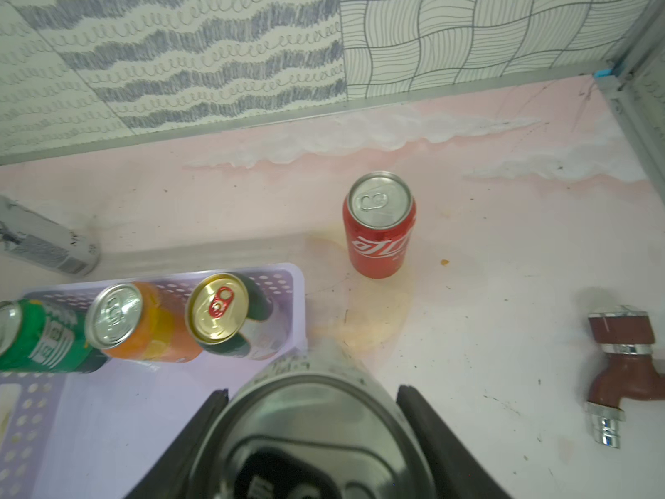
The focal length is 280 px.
The scene depth at pixel <181, 420> is 30 centimeters.
From the viewpoint of this photo, pixel <586, 371> is 28 centimeters away.
Relative to the camera, pixel <451, 228> sits at a depth of 35 centimeters.
Looking through the camera, pixel <632, 210> is about 33 centimeters away.
Relative to the camera, pixel <314, 244> sits at a depth of 36 centimeters.
The photo places pixel <628, 211> at a depth of 33 centimeters.
